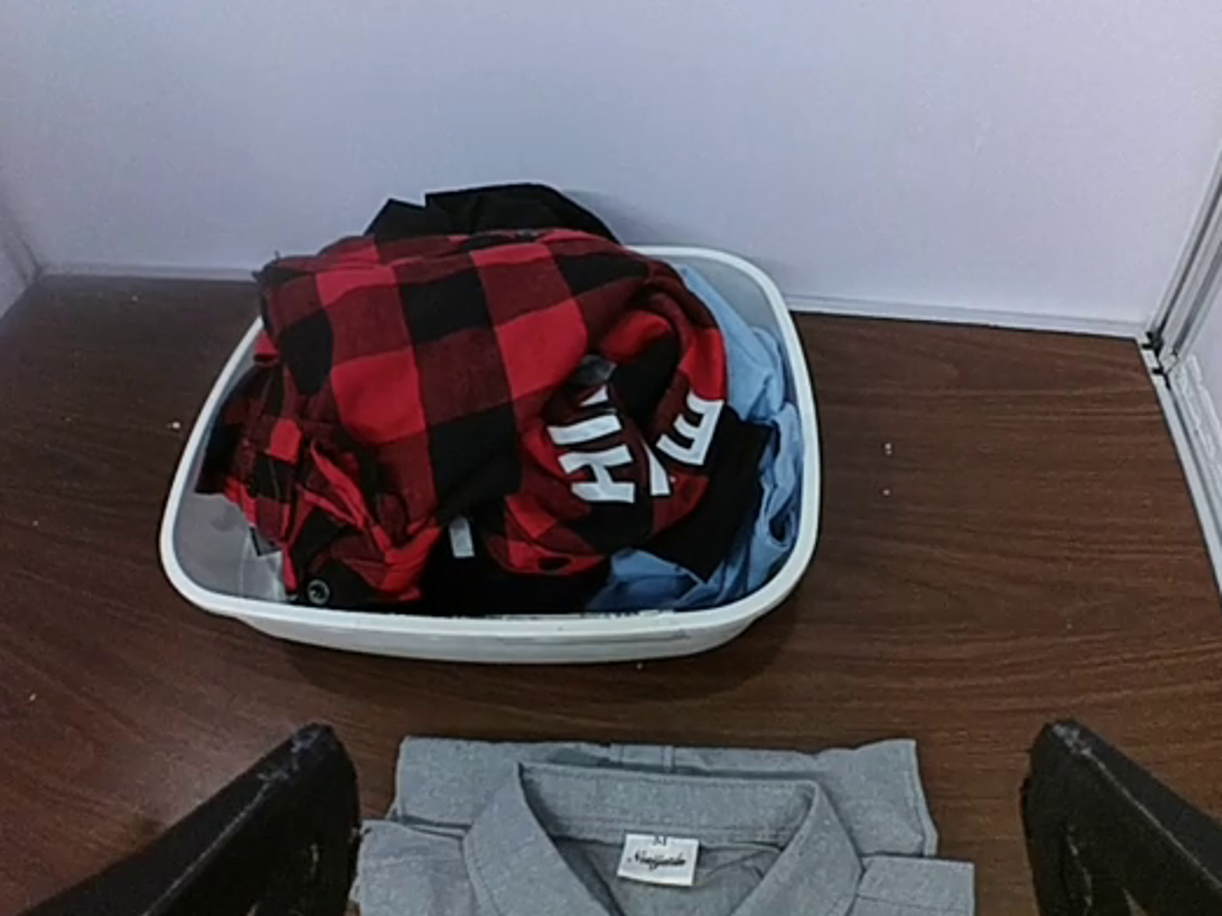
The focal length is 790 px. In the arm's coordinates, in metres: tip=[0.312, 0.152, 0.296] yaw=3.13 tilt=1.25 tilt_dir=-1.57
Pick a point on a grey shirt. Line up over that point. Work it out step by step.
Grey shirt: at (505, 835)
Spot straight below the gripper: below the picture
Error right in the picture ≈ -0.089 m
Error up in the picture ≈ 0.049 m
Picture right, in the arm's axes = (cos(yaw), sin(yaw)) = (cos(3.13), sin(3.13)) = (-1.000, 0.012)
Picture up, in the arm's axes = (-sin(yaw), cos(yaw)) = (-0.012, -1.000)
Move = error right × picture right + error up × picture up = -0.089 × (-1.000, 0.012) + 0.049 × (-0.012, -1.000) = (0.088, -0.050) m
Goal = tip + move = (0.312, 0.152) + (0.088, -0.050) = (0.400, 0.102) m
Distance to move = √(0.088² + (-0.050)²) = 0.101 m
Lined up before the move (within 0.02 m)? 0.101 ≥ 0.02, so no
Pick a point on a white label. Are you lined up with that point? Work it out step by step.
White label: at (655, 858)
Spot straight below the gripper: below the picture
Error right in the picture ≈ -0.025 m
Error up in the picture ≈ 0.043 m
Picture right, in the arm's axes = (cos(yaw), sin(yaw)) = (cos(3.13), sin(3.13)) = (-1.000, 0.012)
Picture up, in the arm's axes = (-sin(yaw), cos(yaw)) = (-0.012, -1.000)
Move = error right × picture right + error up × picture up = -0.025 × (-1.000, 0.012) + 0.043 × (-0.012, -1.000) = (0.024, -0.043) m
Goal = tip + move = (0.312, 0.152) + (0.024, -0.043) = (0.336, 0.109) m
Distance to move = √(0.024² + (-0.043)²) = 0.049 m
Lined up (within 0.02 m)? 0.049 ≥ 0.02, so no
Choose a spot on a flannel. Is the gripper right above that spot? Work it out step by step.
Flannel: at (505, 396)
Spot straight below the gripper: below the picture
Error right in the picture ≈ -0.080 m
Error up in the picture ≈ 0.202 m
Picture right, in the arm's axes = (cos(yaw), sin(yaw)) = (cos(3.13), sin(3.13)) = (-1.000, 0.012)
Picture up, in the arm's axes = (-sin(yaw), cos(yaw)) = (-0.012, -1.000)
Move = error right × picture right + error up × picture up = -0.080 × (-1.000, 0.012) + 0.202 × (-0.012, -1.000) = (0.078, -0.203) m
Goal = tip + move = (0.312, 0.152) + (0.078, -0.203) = (0.390, -0.051) m
Distance to move = √(0.078² + (-0.203)²) = 0.217 m
Lined up (within 0.02 m)? 0.217 ≥ 0.02, so no
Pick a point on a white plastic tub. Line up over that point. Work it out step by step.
White plastic tub: at (209, 559)
Spot straight below the gripper: below the picture
Error right in the picture ≈ -0.278 m
Error up in the picture ≈ 0.178 m
Picture right, in the arm's axes = (cos(yaw), sin(yaw)) = (cos(3.13), sin(3.13)) = (-1.000, 0.012)
Picture up, in the arm's axes = (-sin(yaw), cos(yaw)) = (-0.012, -1.000)
Move = error right × picture right + error up × picture up = -0.278 × (-1.000, 0.012) + 0.178 × (-0.012, -1.000) = (0.276, -0.181) m
Goal = tip + move = (0.312, 0.152) + (0.276, -0.181) = (0.588, -0.029) m
Distance to move = √(0.276² + (-0.181)²) = 0.330 m
Lined up before the move (within 0.02 m)? 0.330 ≥ 0.02, so no
